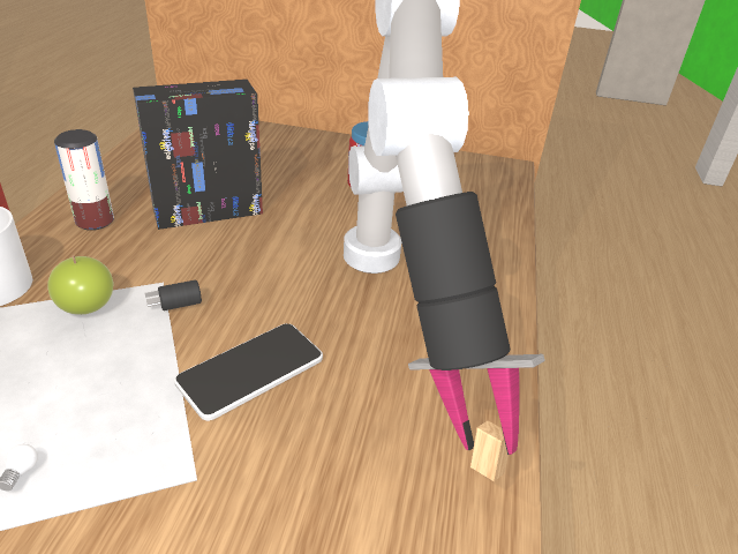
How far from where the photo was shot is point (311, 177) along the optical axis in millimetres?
1055

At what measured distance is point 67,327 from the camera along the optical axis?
0.72 meters

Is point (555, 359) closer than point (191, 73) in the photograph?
No

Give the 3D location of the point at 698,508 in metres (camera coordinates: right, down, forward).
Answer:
(0.714, 0.501, 1.336)

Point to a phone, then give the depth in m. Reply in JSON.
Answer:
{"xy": [247, 371], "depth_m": 0.673}

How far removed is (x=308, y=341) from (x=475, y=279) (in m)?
0.29

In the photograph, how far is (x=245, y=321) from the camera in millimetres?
751

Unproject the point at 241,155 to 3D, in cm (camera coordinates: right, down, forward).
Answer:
(-18.2, -17.3, 87.8)

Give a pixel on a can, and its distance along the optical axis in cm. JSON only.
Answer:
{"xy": [84, 179], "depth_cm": 83.3}

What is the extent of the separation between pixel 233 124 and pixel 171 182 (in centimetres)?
12.1

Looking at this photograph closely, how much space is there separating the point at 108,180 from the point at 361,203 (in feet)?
1.51

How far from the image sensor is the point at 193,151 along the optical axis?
84.8 cm

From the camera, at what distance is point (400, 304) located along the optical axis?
79.7 cm

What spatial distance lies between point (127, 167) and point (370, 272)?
487 mm

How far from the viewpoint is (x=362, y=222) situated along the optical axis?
820 millimetres

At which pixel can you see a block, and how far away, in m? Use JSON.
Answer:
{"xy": [489, 451], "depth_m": 0.507}

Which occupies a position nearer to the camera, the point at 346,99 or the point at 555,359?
the point at 346,99

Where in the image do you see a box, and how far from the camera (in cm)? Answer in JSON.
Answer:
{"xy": [201, 150], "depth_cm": 85.1}

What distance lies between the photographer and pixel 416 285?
497 millimetres

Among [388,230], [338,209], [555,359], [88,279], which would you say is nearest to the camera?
[88,279]

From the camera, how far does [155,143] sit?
2.693ft
